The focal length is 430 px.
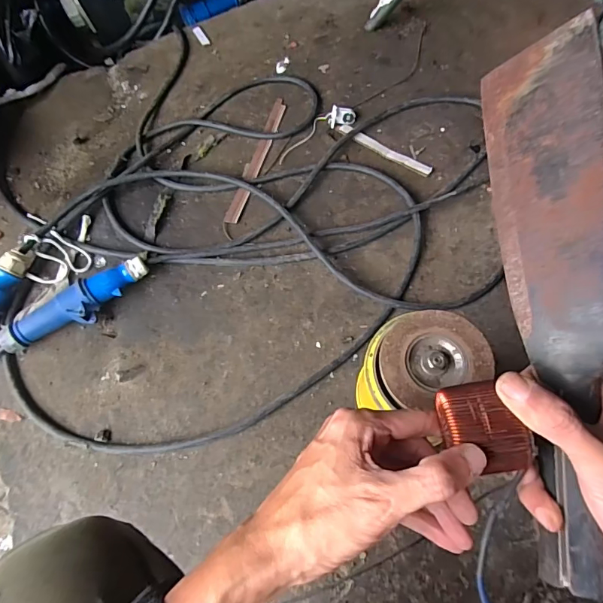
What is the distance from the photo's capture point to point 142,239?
745 mm

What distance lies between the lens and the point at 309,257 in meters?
0.699

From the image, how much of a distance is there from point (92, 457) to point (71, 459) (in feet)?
0.102

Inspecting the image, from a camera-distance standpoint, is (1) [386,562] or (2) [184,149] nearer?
(1) [386,562]

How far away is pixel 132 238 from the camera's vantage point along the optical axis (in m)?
0.745

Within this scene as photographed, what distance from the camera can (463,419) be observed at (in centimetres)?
23.2

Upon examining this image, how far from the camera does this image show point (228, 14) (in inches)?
38.62

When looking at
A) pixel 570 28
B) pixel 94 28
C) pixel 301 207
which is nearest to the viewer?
pixel 570 28

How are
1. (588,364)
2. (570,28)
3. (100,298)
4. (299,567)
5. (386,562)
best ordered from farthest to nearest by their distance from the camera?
(100,298) > (386,562) > (570,28) > (588,364) > (299,567)

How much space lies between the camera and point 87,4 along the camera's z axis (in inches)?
37.50

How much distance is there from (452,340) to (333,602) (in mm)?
436

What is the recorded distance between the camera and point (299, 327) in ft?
2.174

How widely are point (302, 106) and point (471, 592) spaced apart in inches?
32.96

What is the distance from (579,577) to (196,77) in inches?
38.77

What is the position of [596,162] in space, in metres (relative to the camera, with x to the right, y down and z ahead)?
(0.194, -0.091, 0.282)

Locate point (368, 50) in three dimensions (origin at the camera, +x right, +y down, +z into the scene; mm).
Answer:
(138, -513, 876)

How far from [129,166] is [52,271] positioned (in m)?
0.237

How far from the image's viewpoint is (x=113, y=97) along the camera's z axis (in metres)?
0.902

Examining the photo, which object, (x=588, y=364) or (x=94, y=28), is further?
(x=94, y=28)

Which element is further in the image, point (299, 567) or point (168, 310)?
point (168, 310)

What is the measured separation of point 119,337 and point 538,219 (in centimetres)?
60.9

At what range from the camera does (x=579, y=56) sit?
12.19 inches

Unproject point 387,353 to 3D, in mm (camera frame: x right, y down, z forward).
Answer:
(71, 43, 354)
